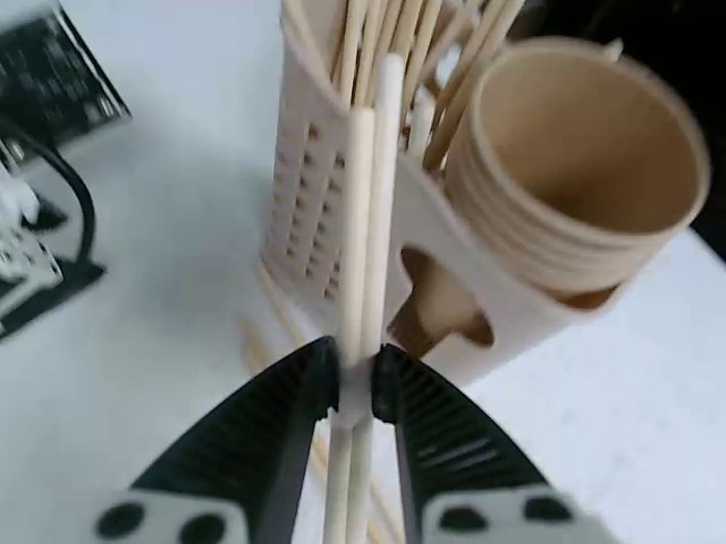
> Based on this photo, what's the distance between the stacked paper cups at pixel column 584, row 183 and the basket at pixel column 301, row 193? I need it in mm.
Roughly 122 millimetres.
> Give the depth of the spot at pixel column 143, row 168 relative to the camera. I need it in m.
Roughly 0.335 metres.
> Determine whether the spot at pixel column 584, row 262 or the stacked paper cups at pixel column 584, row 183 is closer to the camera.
The spot at pixel column 584, row 262.
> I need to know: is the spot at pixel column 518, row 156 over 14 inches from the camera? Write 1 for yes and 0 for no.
0
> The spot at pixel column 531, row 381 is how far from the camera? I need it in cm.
Roughly 33.6 centimetres.
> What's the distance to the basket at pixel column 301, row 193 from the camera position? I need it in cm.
Roughly 23.5 centimetres.
